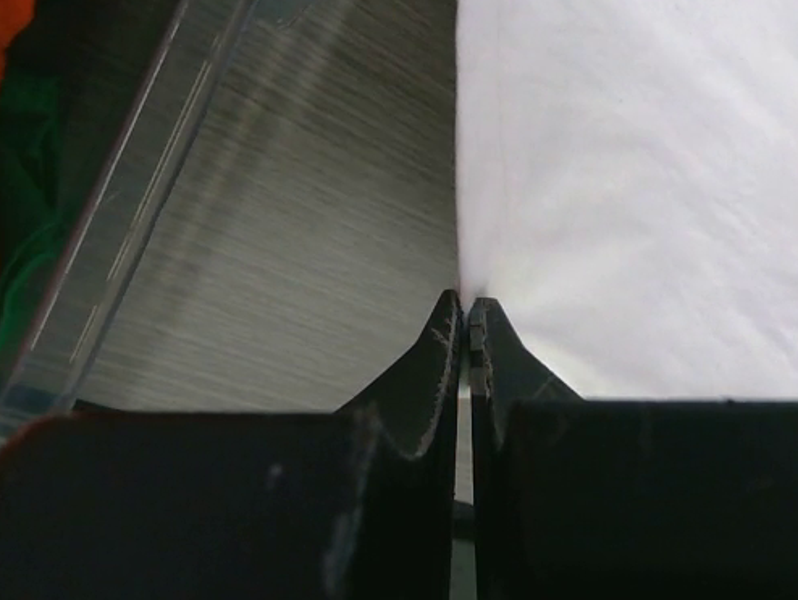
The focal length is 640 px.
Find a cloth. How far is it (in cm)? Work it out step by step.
Location: (25, 138)
Endpoints: (9, 343), (42, 79)
Apparent size = sqrt((42 - 9)^2 + (343 - 79)^2) = 266 px
Physical size: about 8.1 cm
Depth = focal length * physical size / apparent size = 640 * 8.1 / 266 = 19.5 cm
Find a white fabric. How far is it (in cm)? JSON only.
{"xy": [729, 46], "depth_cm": 28.1}
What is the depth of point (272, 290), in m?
0.252
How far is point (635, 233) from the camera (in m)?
0.284
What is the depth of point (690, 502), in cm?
3.1
